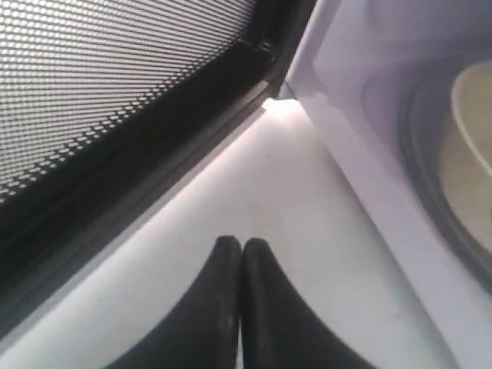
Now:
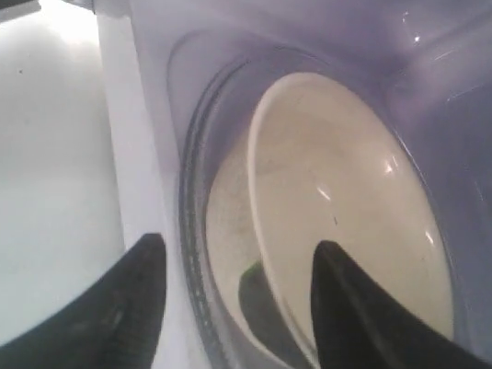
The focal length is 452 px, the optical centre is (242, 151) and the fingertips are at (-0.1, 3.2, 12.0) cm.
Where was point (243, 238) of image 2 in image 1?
[481, 185]
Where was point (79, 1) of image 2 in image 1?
[283, 96]
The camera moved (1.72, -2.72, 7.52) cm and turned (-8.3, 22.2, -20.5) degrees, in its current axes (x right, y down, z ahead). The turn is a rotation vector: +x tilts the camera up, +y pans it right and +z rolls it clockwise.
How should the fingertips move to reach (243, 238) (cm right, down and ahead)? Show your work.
Match in image 1: (481, 185)
Lens distortion: small
Without the rotation = (481, 185) rotated by (8.3, -22.2, 20.5) degrees = (276, 163)
Shift in y = 163 − 238 = -75 px
Pixels from centre = 163 − 151 = 12 px
Depth = (focal length × move down − pixels from centre × move ahead) ÷ shift = (452 × (-2.72) − 12 × 7.52) ÷ (-75) = (-1229.44 − 90.24) ÷ (-75) = -1319.68 ÷ (-75) = 17.6 cm
Right of the camera = (x − centre x) × depth ÷ focal length = (243 − 242) × 17.6 ÷ 452 = 0.0 cm
Down from the camera = (y − centre y) × depth ÷ focal length = (238 − 151) × 17.6 ÷ 452 = 3.4 cm
From the fingertips = (right, down, depth) − fingertips = (0.0, 3.4, 17.6) − (-0.1, 3.2, 12.0) = (0.1, 0.2, 5.6) cm
Between the fingers? no
